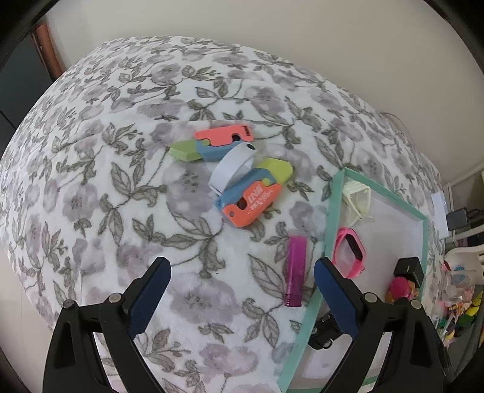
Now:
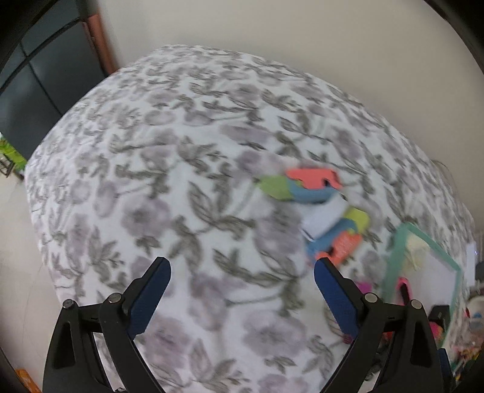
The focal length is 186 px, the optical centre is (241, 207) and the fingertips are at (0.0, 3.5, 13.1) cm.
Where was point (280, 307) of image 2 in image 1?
[201, 268]
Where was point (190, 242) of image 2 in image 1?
[113, 216]
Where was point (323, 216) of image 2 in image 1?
[228, 167]
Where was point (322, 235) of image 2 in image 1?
[228, 186]
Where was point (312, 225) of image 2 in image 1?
[218, 178]
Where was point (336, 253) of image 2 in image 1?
[249, 205]
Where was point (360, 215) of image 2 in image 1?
[276, 163]
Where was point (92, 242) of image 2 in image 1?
[44, 236]
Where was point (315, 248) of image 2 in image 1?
[221, 202]
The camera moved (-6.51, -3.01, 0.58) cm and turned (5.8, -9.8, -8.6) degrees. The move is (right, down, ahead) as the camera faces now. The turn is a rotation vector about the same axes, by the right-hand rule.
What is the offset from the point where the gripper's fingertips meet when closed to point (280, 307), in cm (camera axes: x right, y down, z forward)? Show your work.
In image 1: (201, 268)
Lens distortion: too large to triangulate
Estimated depth ≈ 18.0 cm
Right of the camera ≈ 4.3 cm
Down from the camera ≈ 10.9 cm
Offset = (right, down, depth) - fingertips = (4.3, 10.9, 18.0) - (0.0, 3.5, 13.1) = (4.3, 7.4, 4.9) cm
Between the fingers? no
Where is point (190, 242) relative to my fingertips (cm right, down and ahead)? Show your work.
In image 1: (113, 216)
Lens distortion: too large to triangulate
Estimated depth ≈ 20.6 cm
Right of the camera ≈ -5.9 cm
Down from the camera ≈ 4.0 cm
Offset = (right, down, depth) - fingertips = (-5.9, 4.0, 20.6) - (0.0, 3.5, 13.1) = (-5.9, 0.5, 7.5) cm
Between the fingers? no
